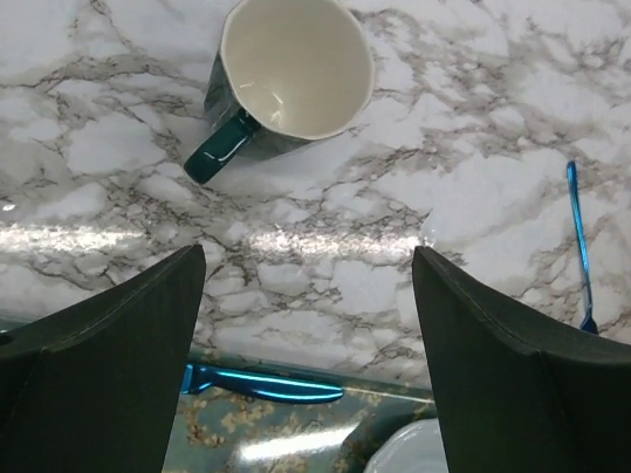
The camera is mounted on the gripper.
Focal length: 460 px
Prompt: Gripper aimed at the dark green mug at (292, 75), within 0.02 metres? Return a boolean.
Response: false

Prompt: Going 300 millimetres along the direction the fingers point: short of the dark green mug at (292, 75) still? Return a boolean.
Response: false

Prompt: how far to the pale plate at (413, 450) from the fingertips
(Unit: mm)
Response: 257 millimetres

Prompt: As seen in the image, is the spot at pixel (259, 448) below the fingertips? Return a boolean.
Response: true

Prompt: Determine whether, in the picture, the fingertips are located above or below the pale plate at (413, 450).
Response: above

